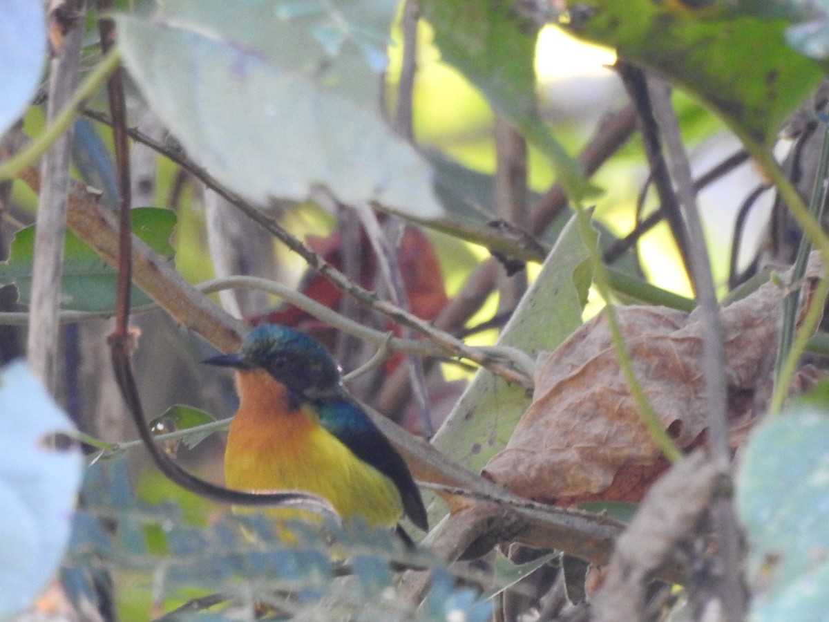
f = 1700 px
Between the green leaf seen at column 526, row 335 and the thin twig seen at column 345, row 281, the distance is 0.064 m.
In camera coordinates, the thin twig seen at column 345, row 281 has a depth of 0.442 m.
